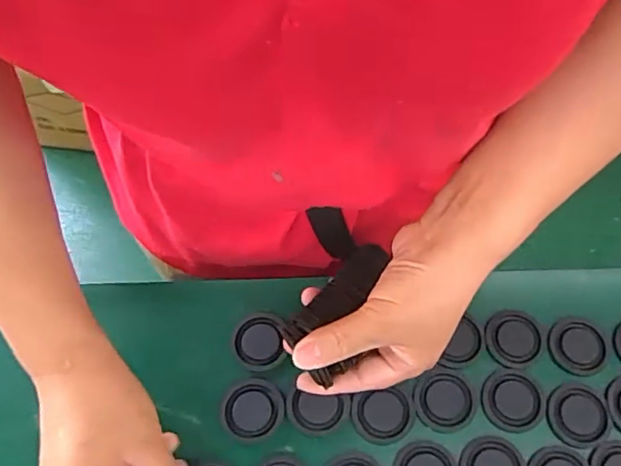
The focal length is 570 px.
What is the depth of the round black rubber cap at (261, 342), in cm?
44.5
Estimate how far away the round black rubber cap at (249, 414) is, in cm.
42.4
